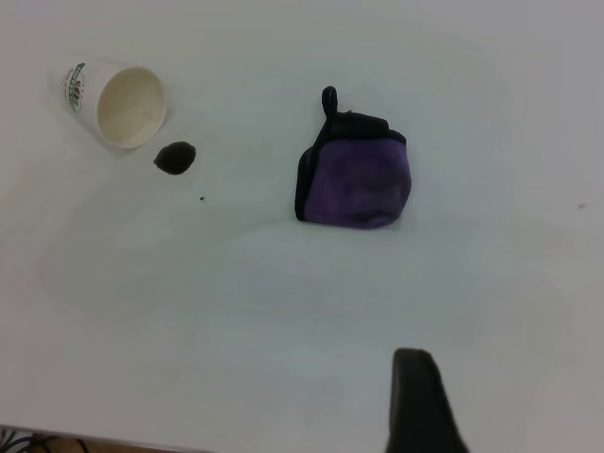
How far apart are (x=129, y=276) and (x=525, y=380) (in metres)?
0.362

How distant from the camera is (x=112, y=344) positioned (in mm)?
515

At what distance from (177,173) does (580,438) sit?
44.0 cm

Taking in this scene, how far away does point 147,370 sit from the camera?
0.500 meters

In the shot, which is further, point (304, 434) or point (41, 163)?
point (41, 163)

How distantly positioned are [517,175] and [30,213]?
0.494 meters

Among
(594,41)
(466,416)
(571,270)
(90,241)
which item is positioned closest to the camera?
(466,416)

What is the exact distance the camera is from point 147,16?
2.427 ft

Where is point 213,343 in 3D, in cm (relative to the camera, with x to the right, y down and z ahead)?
(-7.3, 10.0, 50.7)

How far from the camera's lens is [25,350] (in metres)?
0.520

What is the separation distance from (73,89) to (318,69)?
0.268m

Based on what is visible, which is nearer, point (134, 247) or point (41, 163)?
point (134, 247)

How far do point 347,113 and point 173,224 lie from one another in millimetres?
213

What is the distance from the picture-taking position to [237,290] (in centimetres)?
53.2

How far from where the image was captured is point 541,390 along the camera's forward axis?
464 mm

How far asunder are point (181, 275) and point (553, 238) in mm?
347

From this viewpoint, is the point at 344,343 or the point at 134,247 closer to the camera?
the point at 344,343

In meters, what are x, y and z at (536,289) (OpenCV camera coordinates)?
(0.210, 0.051, 0.508)

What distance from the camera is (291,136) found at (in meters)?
0.619

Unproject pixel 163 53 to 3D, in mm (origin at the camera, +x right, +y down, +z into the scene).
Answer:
(-162, -217, 703)

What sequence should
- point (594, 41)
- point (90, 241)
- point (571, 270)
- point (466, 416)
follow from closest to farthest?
point (466, 416)
point (571, 270)
point (90, 241)
point (594, 41)

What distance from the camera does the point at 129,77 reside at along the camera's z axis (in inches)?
22.79

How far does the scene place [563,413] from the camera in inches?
17.89
